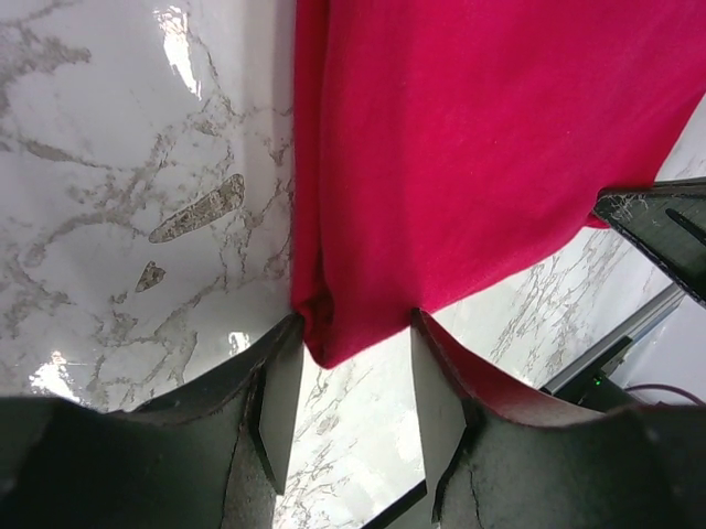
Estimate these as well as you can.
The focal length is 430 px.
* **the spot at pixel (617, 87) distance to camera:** 17.4 centimetres
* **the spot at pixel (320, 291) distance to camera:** 14.2 centimetres
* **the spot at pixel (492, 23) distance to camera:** 11.6 centimetres
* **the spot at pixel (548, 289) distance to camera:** 28.9 centimetres
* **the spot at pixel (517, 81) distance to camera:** 13.7 centimetres
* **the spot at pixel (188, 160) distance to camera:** 9.9 centimetres
